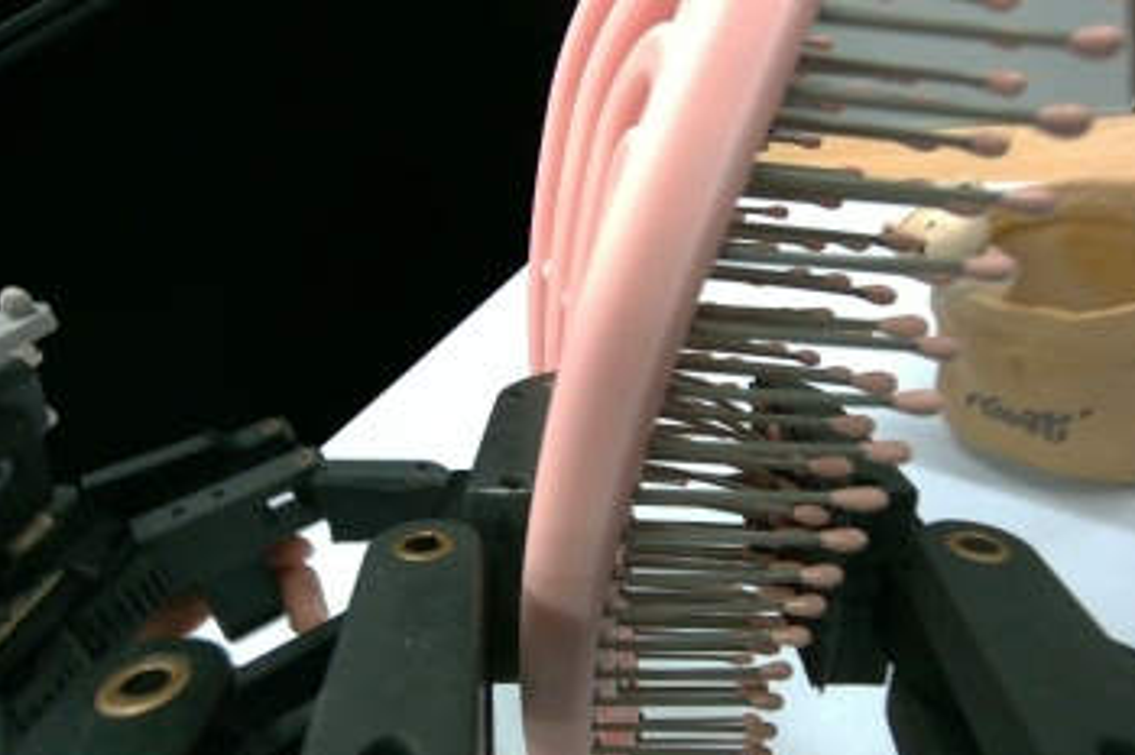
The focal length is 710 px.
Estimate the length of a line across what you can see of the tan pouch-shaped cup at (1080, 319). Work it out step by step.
True size ≈ 9.6 cm
Edges: (1064, 474), (1096, 181)
Apparent size = √((1096 − 1064)² + (474 − 181)²) = 295 px
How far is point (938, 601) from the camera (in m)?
0.066
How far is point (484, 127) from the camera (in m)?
1.273
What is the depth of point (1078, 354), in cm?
19.9
